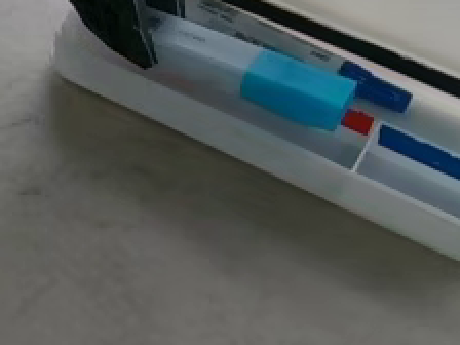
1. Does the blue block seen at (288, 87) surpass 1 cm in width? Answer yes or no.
Yes.
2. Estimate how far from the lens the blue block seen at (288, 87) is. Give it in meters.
0.290 m.
